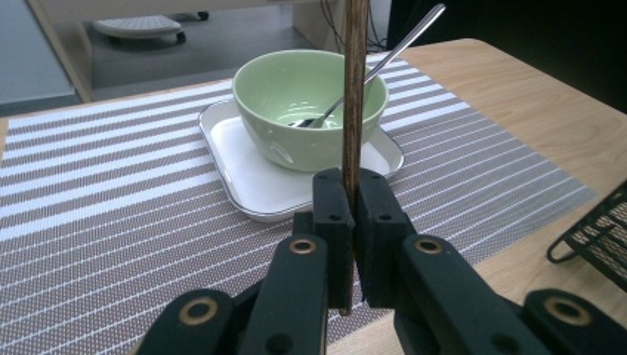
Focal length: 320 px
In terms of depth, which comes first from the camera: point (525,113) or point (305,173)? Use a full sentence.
In the comparison between point (525,113) and point (305,173), the closer to the camera is point (305,173).
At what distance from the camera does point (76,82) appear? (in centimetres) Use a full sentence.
In camera coordinates, point (76,82) has a depth of 120.9 cm.
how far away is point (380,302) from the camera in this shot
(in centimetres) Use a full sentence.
From where the picture was taken, point (380,302) is about 8.1 cm away.
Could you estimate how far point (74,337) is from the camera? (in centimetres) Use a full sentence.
Measured from the camera, point (74,337) is 17.6 cm away.
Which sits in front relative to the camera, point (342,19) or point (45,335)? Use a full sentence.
Weighing point (342,19) against point (45,335) for camera distance, the nearer is point (45,335).
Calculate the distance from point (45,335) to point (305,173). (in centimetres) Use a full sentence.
As the crow flies, point (45,335) to point (305,173) is 19.3 cm.
